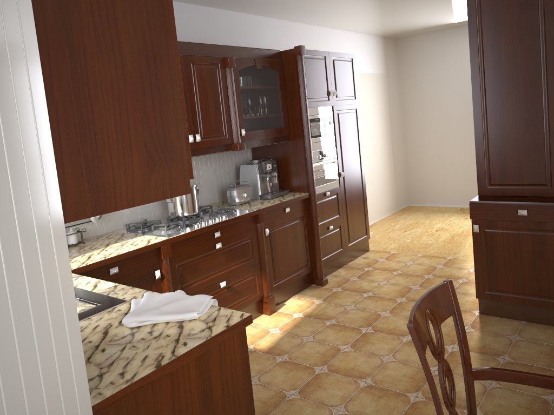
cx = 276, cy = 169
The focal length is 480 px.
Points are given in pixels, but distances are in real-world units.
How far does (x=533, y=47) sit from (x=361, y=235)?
2.46 metres

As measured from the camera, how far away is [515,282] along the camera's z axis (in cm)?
303

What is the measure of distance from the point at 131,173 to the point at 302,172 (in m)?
2.87

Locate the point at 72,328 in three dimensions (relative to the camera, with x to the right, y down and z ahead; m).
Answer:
(-0.44, 0.35, 1.04)

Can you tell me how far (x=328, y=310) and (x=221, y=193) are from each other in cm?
131

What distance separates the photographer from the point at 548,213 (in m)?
2.87

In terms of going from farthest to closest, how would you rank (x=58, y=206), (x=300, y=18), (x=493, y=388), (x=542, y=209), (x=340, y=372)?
(x=300, y=18)
(x=542, y=209)
(x=340, y=372)
(x=493, y=388)
(x=58, y=206)

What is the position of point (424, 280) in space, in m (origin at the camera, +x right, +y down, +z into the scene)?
(1.23, 0.93, 3.98)

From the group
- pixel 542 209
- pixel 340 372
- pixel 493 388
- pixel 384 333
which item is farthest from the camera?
pixel 384 333

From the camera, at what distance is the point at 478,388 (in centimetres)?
242

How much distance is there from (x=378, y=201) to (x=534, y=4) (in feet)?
12.4

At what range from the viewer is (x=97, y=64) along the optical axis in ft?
3.92

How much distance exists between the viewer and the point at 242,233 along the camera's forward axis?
343 cm

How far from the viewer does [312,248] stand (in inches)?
162

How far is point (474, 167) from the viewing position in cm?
653

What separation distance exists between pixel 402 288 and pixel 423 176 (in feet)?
11.3

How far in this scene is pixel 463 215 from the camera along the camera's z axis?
6174mm

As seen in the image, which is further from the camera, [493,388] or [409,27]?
[409,27]

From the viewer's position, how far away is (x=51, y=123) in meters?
1.10

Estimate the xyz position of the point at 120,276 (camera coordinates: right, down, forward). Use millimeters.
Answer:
(-862, 595, 2640)

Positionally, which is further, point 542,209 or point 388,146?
point 388,146

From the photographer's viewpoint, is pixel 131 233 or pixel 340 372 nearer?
pixel 340 372

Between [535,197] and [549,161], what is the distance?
24 cm
